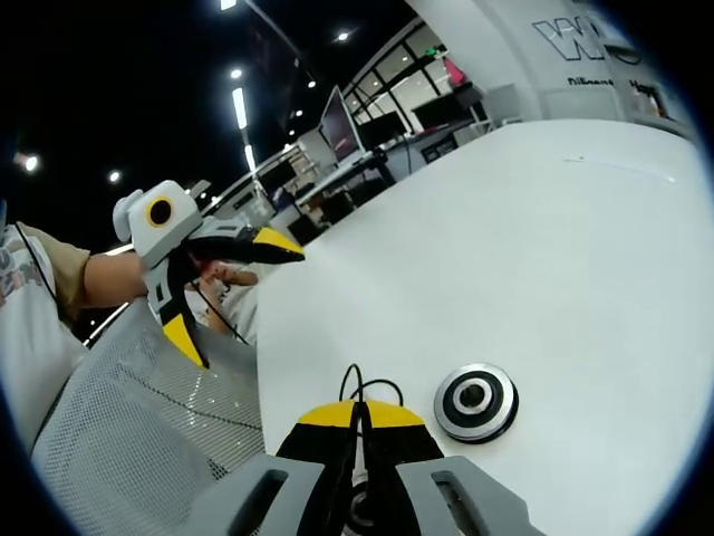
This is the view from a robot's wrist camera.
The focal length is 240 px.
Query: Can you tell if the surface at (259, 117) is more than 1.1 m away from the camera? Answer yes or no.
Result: yes
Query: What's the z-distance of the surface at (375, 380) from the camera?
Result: about 0.160 m
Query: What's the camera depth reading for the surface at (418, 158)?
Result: about 1.621 m
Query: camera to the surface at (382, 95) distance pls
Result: about 2.724 m
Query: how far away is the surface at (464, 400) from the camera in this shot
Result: about 0.097 m
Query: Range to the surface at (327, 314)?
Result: about 0.266 m
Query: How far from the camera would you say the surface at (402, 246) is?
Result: about 0.298 m
